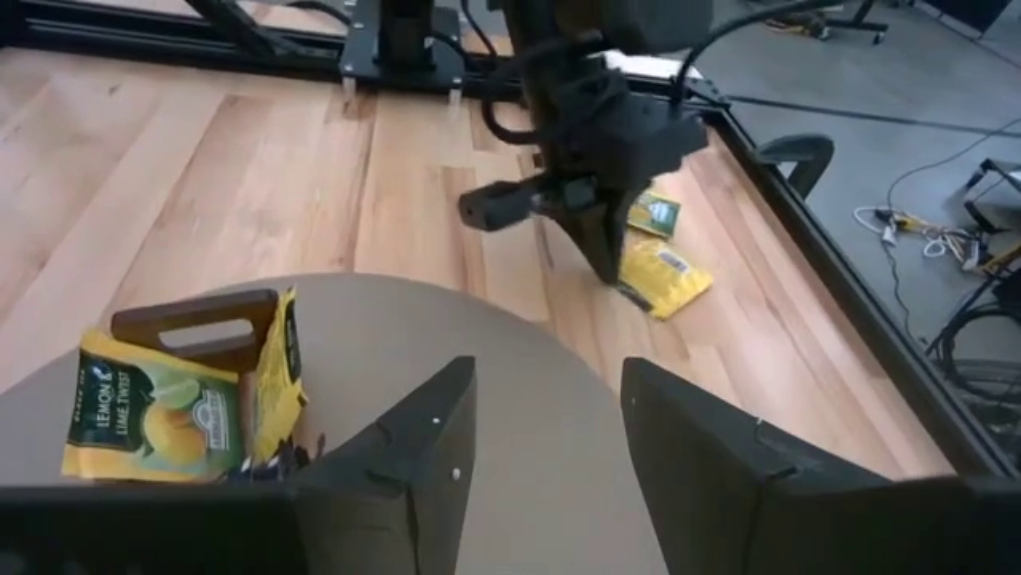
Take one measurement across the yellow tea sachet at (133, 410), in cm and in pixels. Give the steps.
Actual span ≈ 7.2 cm
Opposite edges: (75, 402), (240, 427)
Span in the image = √((240 - 75)² + (427 - 402)²) = 167 px
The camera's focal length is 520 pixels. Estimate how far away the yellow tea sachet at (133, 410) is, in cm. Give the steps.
Distance = focal length × actual span / span in the image = 520 × 7.2 / 167 = 22.4 cm
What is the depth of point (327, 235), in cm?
37.6
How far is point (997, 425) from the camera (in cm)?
107.1
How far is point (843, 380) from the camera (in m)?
0.36
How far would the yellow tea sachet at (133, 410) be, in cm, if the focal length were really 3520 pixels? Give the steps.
Distance = focal length × actual span / span in the image = 3520 × 7.2 / 167 = 151.8 cm
